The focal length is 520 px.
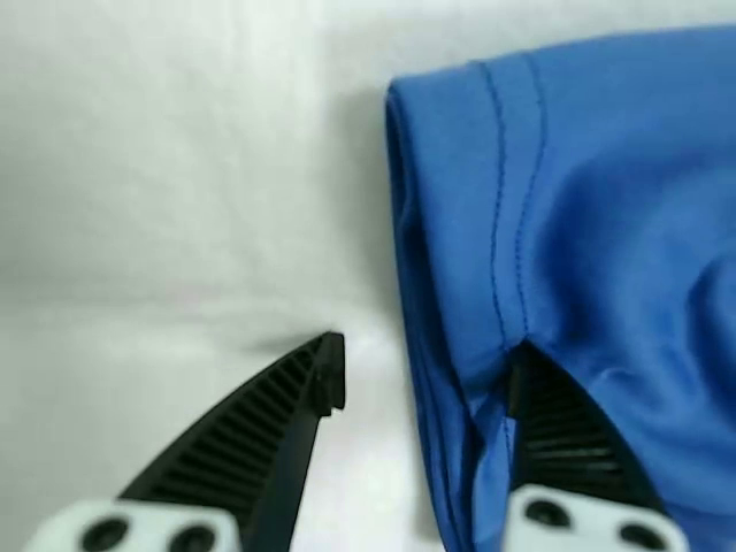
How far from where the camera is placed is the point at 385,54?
104 millimetres

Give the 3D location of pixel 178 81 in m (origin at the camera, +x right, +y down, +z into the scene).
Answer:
(-0.037, -0.038, 0.102)

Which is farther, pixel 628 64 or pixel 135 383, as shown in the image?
pixel 135 383

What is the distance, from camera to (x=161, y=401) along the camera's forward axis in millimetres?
135

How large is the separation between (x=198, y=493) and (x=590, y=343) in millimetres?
98

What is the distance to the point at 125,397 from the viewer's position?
0.133 m

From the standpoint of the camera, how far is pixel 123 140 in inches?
4.17

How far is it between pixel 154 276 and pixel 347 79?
2.43 inches

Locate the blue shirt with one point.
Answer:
(597, 207)

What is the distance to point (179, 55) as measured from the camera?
100mm

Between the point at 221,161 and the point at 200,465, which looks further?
the point at 221,161

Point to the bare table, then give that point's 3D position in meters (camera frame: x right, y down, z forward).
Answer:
(174, 173), at (-0.041, -0.021, 0.110)

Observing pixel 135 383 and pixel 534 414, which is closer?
pixel 534 414

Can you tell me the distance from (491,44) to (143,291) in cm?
9.3

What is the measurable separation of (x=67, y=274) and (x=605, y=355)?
0.130 m

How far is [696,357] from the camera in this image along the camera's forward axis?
0.135m

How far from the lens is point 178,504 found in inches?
3.22

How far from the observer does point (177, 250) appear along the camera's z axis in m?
0.117

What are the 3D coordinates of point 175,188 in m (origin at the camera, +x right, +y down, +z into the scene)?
(-0.041, -0.019, 0.111)
